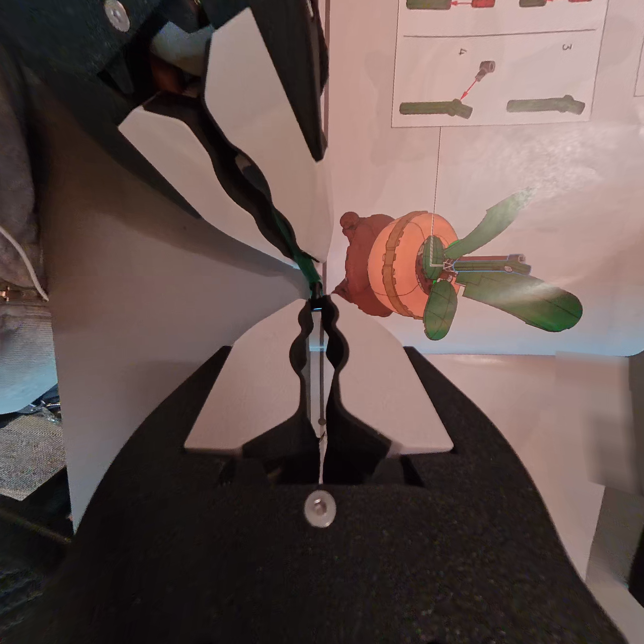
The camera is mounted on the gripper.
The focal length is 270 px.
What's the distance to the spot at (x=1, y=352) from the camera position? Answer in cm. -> about 16.7 centimeters
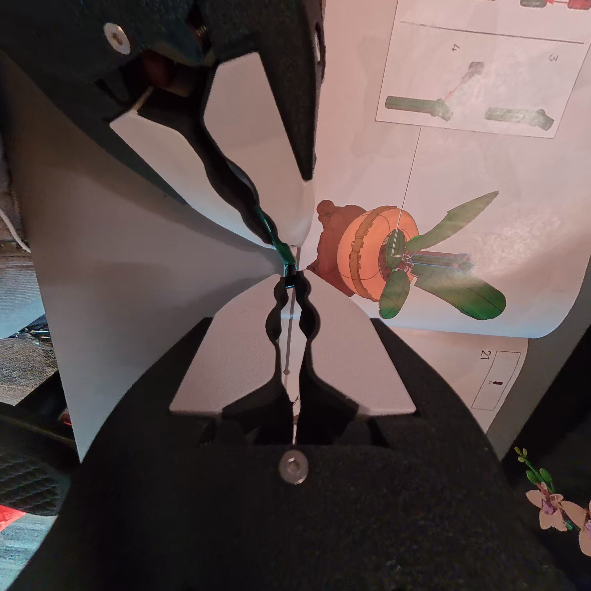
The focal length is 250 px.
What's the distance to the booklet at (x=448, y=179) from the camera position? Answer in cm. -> about 14.1 centimeters
